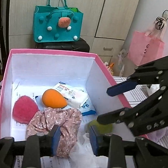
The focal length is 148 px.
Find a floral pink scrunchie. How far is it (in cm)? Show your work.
Pixel: (57, 118)
Edges: (34, 115), (77, 138)
Size in pixels = √((77 - 34)² + (138 - 115)²) = 49 px
Real size ≈ 9.1 cm
Distance = focal length × real size / size in pixels = 148 × 9.1 / 49 = 27.5 cm
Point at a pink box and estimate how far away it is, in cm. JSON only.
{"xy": [51, 52], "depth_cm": 31.8}
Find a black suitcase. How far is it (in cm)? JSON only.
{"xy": [63, 46], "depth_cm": 89.1}
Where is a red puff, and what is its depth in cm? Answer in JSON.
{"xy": [24, 109], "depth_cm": 27.0}
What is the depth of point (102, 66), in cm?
31.9
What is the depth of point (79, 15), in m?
0.800
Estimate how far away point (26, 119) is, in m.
0.271
